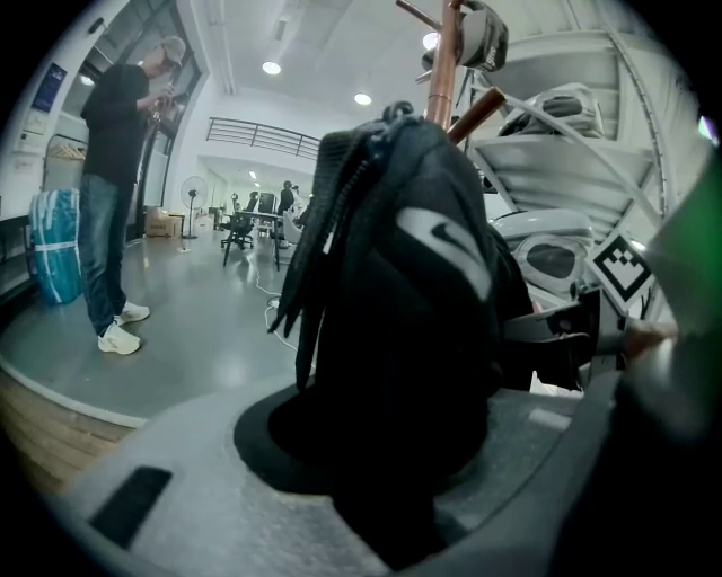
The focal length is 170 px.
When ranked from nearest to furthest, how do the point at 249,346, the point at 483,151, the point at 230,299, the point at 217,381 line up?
the point at 483,151 < the point at 217,381 < the point at 249,346 < the point at 230,299

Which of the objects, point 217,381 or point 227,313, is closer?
point 217,381

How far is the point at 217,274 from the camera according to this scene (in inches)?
66.86

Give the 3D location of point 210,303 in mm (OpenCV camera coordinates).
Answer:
(-1291, 160, 1175)

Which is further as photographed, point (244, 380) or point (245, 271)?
point (245, 271)

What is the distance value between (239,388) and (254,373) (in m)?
0.114

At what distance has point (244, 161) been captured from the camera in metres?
3.633

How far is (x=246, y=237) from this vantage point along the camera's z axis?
3.121 m

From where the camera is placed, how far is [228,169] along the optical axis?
3.562 m

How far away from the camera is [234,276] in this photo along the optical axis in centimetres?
176.7

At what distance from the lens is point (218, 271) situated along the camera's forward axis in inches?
70.62

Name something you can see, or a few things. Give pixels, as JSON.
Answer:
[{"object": "peg", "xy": [480, 112]}]

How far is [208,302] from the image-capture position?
1.181 metres

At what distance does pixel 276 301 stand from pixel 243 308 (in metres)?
0.302

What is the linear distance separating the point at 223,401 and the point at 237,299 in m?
1.027

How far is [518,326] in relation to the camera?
0.141 m

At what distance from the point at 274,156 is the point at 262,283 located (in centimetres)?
452.2

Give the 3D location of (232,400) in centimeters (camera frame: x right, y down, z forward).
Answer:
(-59.2, 53.6, 58.5)
